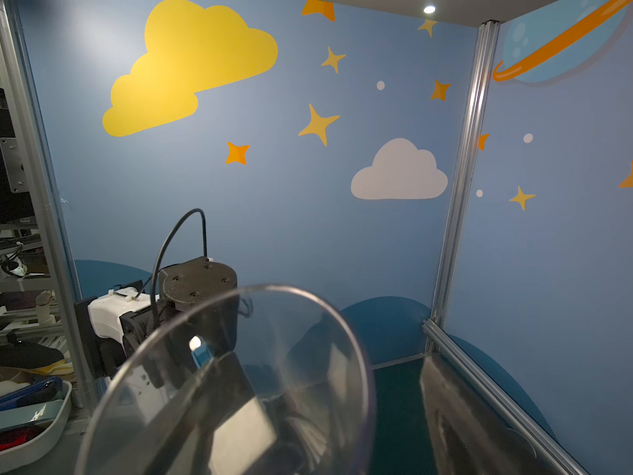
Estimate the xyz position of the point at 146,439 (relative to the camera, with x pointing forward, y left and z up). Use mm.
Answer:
(64, 39, -43)

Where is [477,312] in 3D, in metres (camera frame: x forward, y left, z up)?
(0.807, -0.474, -0.201)

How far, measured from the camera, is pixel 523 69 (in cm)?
61.4

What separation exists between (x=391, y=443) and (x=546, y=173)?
0.69 metres

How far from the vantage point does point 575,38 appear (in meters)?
0.51

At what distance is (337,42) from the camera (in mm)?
596

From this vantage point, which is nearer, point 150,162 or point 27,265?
point 150,162

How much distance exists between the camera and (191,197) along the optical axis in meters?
0.62

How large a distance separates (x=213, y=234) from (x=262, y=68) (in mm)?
382

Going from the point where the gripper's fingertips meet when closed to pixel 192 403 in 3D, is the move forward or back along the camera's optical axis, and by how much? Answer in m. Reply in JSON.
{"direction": "back", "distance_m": 0.019}

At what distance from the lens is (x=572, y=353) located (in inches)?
23.03

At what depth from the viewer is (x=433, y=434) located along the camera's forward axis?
0.09 metres

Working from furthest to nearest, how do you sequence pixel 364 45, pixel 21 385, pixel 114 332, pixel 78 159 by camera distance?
1. pixel 21 385
2. pixel 364 45
3. pixel 78 159
4. pixel 114 332

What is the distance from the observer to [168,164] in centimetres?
58.4

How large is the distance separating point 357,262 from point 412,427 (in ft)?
1.35

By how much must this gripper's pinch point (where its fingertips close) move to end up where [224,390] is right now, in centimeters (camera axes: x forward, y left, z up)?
(1.0, 3.4, -1.2)

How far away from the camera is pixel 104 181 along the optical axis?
562mm

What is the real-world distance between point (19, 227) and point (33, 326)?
0.54 meters

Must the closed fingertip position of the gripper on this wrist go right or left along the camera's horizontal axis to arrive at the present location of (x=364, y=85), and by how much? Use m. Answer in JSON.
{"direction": "right", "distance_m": 0.121}

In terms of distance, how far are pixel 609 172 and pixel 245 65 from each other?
29.25 inches

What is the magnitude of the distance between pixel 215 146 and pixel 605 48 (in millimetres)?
787

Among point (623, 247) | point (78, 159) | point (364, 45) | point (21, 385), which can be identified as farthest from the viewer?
point (21, 385)

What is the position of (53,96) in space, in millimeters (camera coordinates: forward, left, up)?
(491, 509, 255)

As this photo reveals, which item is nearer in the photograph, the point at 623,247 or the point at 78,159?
the point at 623,247

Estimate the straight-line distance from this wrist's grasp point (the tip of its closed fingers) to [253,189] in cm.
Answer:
59.8

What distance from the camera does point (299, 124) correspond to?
0.63 meters

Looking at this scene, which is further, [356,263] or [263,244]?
[356,263]
